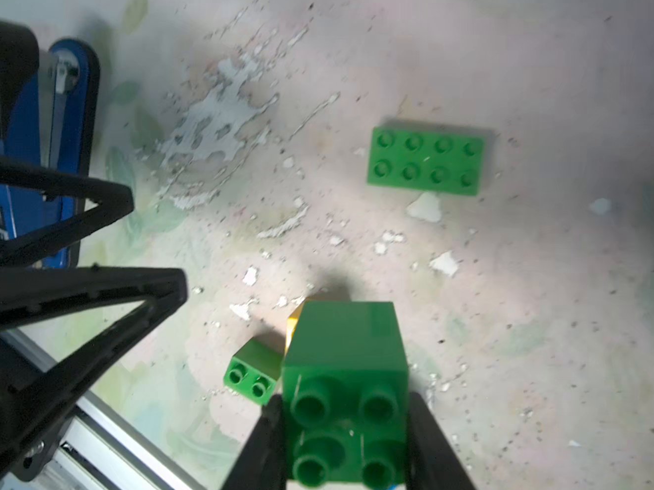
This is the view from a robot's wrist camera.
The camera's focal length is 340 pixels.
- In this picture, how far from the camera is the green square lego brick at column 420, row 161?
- 19.5 cm.
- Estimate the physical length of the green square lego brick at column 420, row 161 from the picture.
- 6.4 cm.
